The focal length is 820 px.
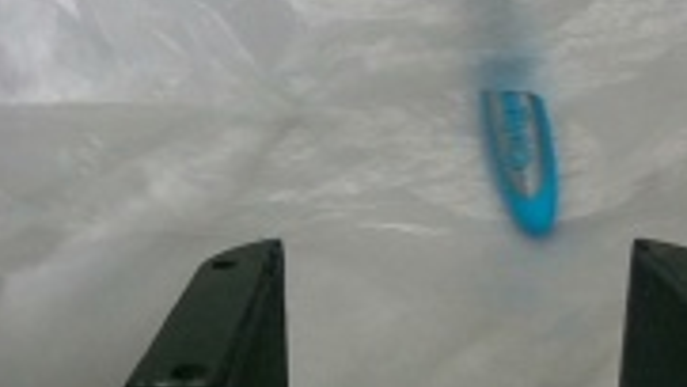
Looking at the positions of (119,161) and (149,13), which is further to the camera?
(149,13)

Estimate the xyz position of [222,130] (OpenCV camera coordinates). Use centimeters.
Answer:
(-2.6, -1.4, 18.4)

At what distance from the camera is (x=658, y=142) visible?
0.575 ft

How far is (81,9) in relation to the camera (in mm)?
207

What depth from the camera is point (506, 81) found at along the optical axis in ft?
0.612

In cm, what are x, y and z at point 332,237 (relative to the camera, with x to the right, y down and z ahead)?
(-0.2, 0.9, 16.9)

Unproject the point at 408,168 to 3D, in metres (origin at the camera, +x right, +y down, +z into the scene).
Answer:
(0.014, -0.005, 0.177)

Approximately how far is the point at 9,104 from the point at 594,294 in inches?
5.32

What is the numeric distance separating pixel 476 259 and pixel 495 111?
3.7 cm

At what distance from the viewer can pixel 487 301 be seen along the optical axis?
15.9cm

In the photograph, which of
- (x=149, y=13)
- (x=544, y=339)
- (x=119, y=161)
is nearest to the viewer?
(x=544, y=339)

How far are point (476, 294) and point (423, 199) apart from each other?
0.024m

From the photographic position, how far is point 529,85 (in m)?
0.186

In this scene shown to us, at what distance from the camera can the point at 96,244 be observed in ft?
0.562

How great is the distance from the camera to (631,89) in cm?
18.2

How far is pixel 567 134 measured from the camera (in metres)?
0.178

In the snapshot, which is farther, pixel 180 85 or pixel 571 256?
pixel 180 85

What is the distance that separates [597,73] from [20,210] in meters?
0.130

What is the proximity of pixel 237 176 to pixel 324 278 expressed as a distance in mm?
31

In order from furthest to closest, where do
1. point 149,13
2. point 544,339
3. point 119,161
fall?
point 149,13, point 119,161, point 544,339

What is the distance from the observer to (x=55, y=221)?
17.5 centimetres
